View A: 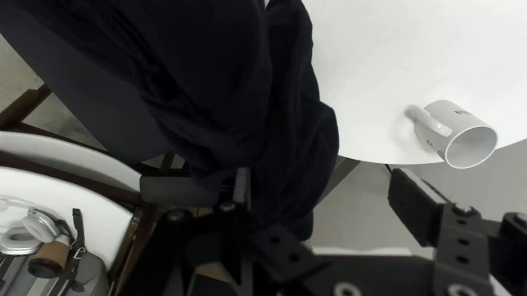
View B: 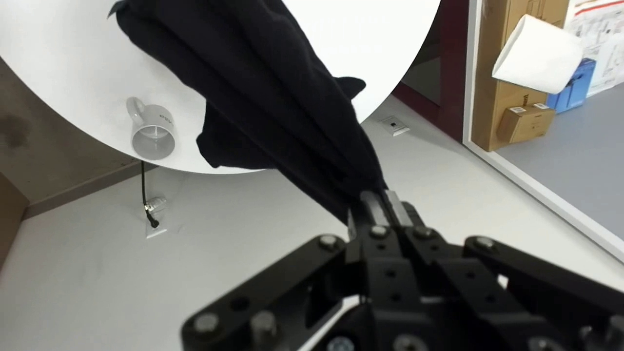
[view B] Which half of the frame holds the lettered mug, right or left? Left.
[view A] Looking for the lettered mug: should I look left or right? Right.
